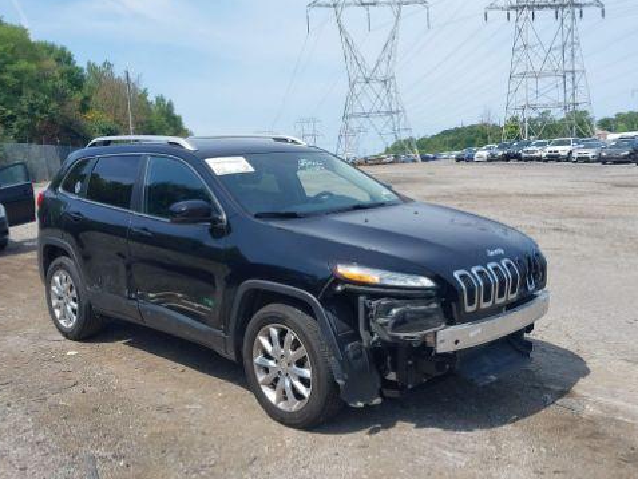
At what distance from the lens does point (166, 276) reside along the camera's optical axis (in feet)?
16.7

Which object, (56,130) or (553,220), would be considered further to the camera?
(56,130)

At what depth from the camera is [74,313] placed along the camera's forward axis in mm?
6240

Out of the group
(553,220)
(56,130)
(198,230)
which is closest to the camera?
(198,230)

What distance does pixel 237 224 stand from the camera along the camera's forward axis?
467cm

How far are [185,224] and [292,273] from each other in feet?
3.51

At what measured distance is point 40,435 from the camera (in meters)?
4.31

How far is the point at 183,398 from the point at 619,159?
40607 millimetres

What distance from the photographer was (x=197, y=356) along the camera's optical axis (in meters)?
5.79

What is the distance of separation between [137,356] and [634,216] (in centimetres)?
1173

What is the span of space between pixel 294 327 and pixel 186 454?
3.11 ft

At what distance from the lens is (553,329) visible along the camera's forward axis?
6.38 metres

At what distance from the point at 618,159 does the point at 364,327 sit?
40931 millimetres

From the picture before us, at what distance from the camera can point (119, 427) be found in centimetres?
442

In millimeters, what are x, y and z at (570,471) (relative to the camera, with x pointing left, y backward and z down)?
(-1316, -3760, 1216)

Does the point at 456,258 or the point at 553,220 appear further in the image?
the point at 553,220

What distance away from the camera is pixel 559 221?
13916mm

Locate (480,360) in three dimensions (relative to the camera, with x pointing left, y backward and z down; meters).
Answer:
(-0.98, -4.33, 0.73)

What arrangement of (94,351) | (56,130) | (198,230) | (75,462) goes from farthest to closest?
1. (56,130)
2. (94,351)
3. (198,230)
4. (75,462)

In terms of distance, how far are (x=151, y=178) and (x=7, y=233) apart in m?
7.40

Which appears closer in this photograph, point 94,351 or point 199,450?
point 199,450

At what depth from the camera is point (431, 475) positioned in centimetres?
375

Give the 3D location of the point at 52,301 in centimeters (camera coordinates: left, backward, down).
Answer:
(246, -655, 57)
